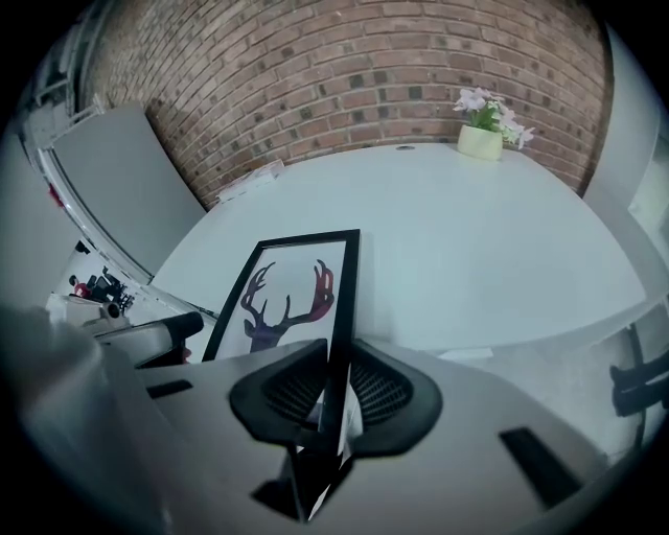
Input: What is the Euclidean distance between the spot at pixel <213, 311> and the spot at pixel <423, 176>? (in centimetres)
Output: Approx. 43.4 cm
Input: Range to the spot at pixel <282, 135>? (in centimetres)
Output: Approx. 49.5 cm
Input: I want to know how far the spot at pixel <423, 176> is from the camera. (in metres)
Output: Approx. 0.270 m
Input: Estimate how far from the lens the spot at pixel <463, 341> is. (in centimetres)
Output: Approx. 9.9 cm
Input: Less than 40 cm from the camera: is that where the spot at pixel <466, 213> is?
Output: Yes
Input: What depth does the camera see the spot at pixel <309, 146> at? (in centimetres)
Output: Approx. 52.4 cm
